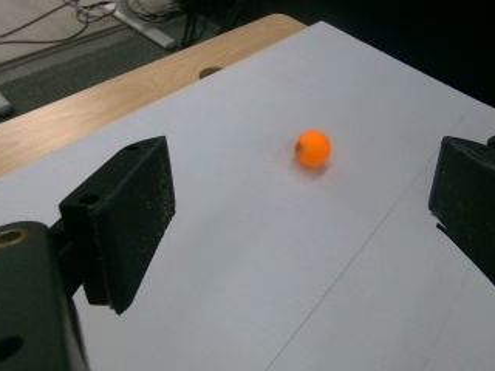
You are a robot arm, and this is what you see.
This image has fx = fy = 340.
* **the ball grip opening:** 36 mm
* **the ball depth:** 354 mm
